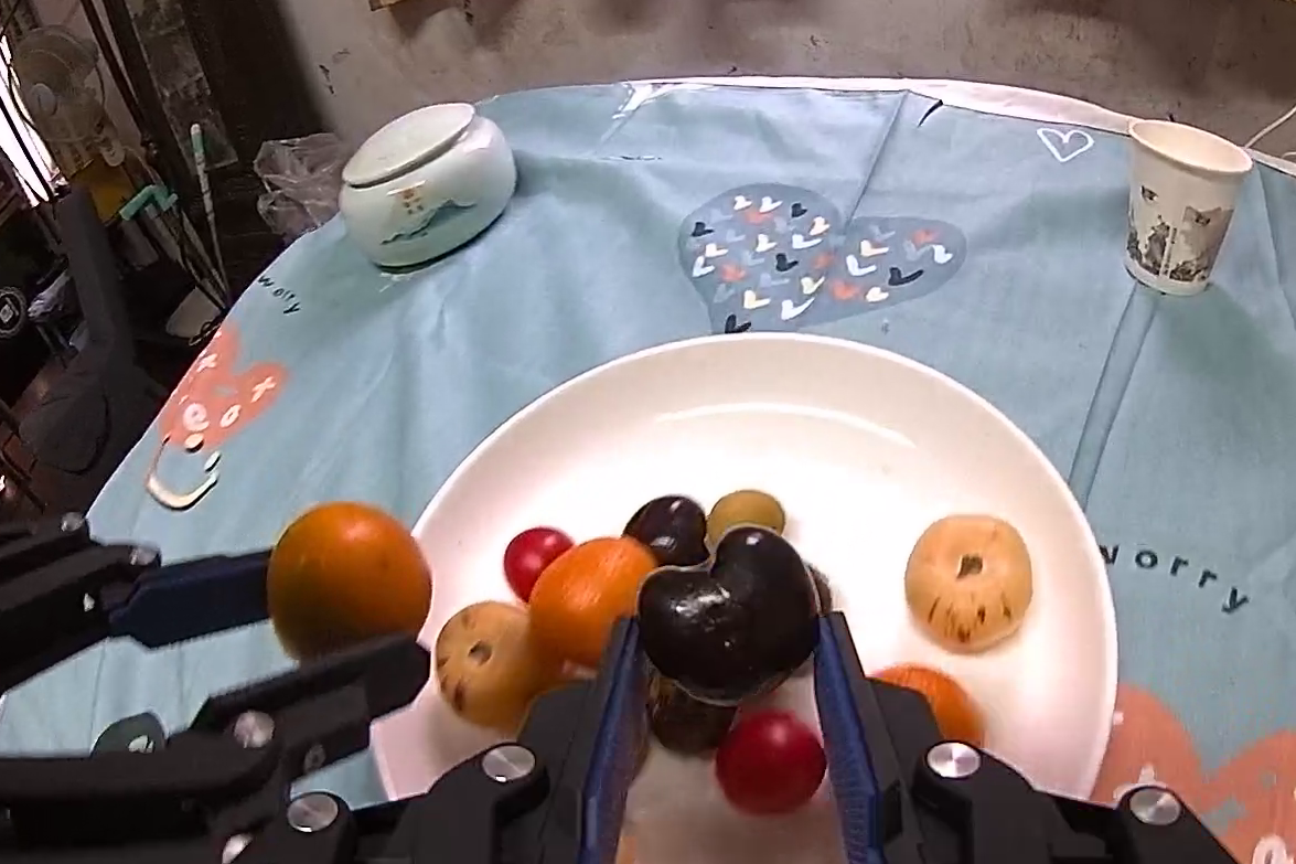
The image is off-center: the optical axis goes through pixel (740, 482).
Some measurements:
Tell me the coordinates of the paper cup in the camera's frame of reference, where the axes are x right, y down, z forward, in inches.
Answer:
(8.8, -5.5, 10.1)
